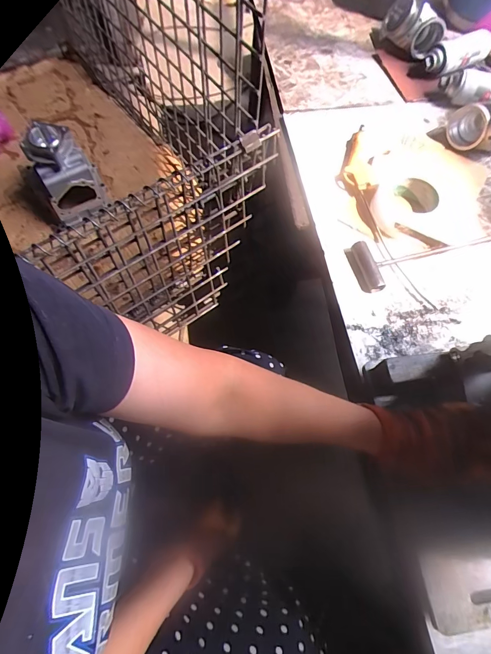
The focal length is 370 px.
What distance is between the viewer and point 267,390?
36.6 centimetres

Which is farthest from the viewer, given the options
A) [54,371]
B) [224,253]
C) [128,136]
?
[128,136]

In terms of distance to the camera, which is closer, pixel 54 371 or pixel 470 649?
pixel 54 371

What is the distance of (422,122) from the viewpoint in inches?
29.19

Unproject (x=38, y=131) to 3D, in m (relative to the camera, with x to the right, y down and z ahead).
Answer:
(-0.455, -0.429, 0.805)

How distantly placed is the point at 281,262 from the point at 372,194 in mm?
348

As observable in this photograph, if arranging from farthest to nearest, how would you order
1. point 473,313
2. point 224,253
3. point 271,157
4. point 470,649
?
point 224,253
point 271,157
point 473,313
point 470,649

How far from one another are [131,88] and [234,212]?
574 mm

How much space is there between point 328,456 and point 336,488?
8.1 cm

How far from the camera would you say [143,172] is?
1050mm

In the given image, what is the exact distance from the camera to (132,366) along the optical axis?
0.868 feet

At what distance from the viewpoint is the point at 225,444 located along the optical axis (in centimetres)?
100.1

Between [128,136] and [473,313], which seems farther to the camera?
[128,136]

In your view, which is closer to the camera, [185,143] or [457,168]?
[457,168]

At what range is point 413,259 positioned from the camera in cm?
59.2

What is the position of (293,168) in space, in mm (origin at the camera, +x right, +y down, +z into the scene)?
(91, -303, 699)

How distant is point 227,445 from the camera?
1001 mm

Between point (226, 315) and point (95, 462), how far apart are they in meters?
0.788

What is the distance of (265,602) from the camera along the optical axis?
48.4 centimetres

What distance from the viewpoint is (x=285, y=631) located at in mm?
450

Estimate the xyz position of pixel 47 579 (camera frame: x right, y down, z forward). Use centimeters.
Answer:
(-12.6, 16.0, 23.3)

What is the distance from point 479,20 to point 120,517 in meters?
1.184

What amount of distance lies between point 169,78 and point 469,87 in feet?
2.028
